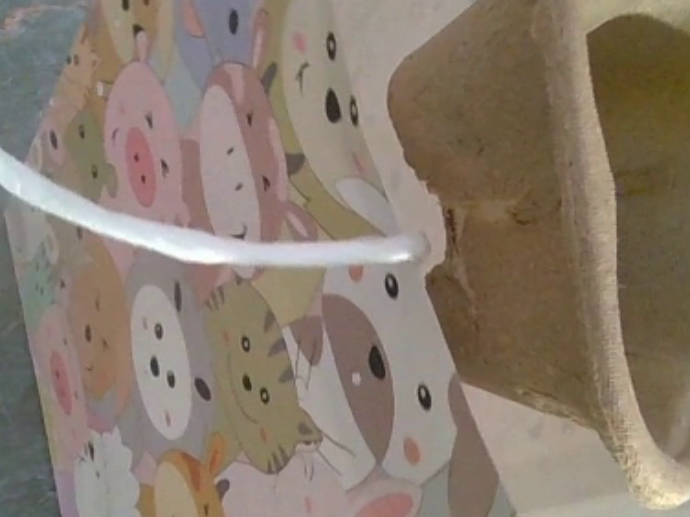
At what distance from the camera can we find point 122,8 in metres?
0.209

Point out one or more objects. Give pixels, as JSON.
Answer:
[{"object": "white cord handle", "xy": [103, 211]}]

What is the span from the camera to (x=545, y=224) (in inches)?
4.39

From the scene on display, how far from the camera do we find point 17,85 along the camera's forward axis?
40.3 centimetres

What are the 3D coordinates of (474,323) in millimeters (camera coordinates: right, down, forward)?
(22, 11, 124)

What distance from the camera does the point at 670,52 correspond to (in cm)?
15.7

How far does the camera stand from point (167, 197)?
0.199 m

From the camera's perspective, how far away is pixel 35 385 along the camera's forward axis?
0.337 metres

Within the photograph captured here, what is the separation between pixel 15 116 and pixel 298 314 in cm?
30.7

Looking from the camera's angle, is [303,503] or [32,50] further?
[32,50]

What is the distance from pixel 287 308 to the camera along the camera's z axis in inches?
6.26

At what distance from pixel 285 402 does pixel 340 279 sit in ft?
0.121

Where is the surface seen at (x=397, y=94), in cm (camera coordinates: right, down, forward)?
(0.9, -2.9, 13.0)

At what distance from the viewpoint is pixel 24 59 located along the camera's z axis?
1.353ft

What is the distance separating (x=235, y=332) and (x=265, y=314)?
1.6 centimetres

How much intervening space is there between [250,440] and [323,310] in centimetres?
4.9

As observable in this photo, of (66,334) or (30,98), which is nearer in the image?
(66,334)

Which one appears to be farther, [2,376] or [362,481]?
[2,376]
